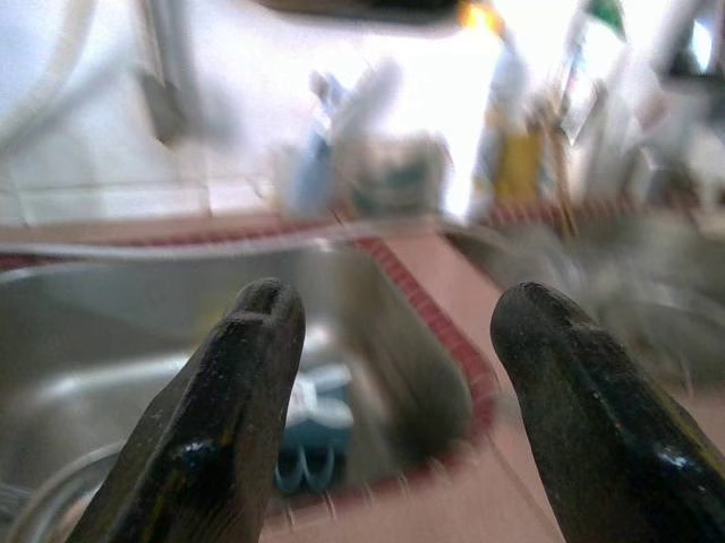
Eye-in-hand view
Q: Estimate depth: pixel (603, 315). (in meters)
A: 0.595
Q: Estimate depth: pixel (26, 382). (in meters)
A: 0.438
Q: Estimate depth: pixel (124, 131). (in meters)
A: 0.470
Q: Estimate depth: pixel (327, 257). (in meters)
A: 0.500
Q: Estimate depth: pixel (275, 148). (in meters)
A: 0.517
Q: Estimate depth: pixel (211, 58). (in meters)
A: 0.466
